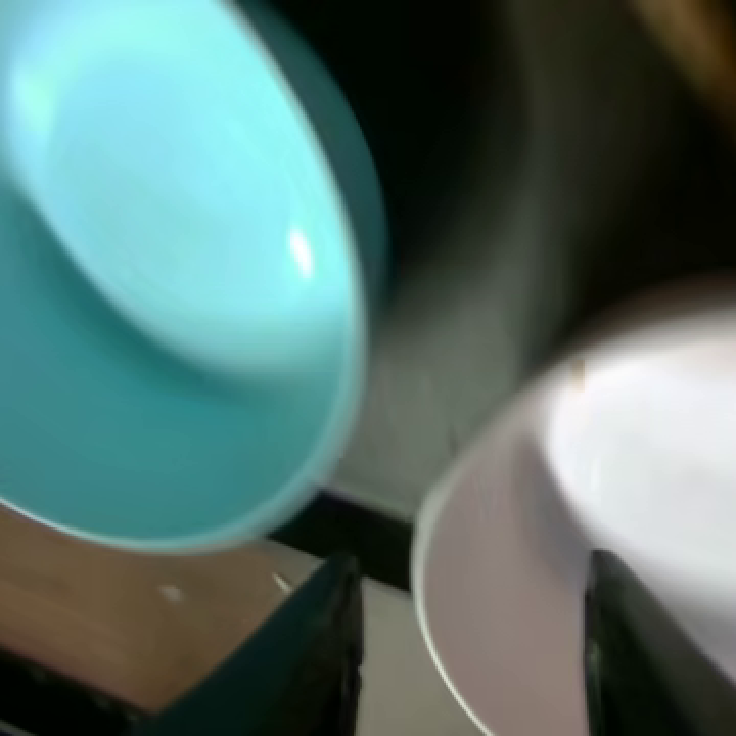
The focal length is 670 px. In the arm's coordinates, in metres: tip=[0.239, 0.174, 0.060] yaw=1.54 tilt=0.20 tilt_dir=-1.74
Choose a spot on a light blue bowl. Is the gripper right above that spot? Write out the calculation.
Light blue bowl: pixel (99, 213)
Going straight down, the gripper lands at: (515, 431)
Offset right in the image: about -0.103 m
Offset up in the image: about 0.041 m
Image right, in the arm's axes = (cos(yaw), sin(yaw)) = (cos(1.54), sin(1.54)) = (0.031, 1.000)
Image up, in the arm's axes = (-sin(yaw), cos(yaw)) = (-1.000, 0.031)
Move = offset right * image right + offset up * image up = -0.103 * (0.031, 1.000) + 0.041 * (-1.000, 0.031) = (-0.044, -0.102) m
Goal = tip + move = (0.239, 0.174) + (-0.044, -0.102) = (0.195, 0.072) m
Distance to move = sqrt((-0.044)^2 + (-0.102)^2) = 0.111 m
Lined up (within 0.02 m)? 0.111 >= 0.02, so no
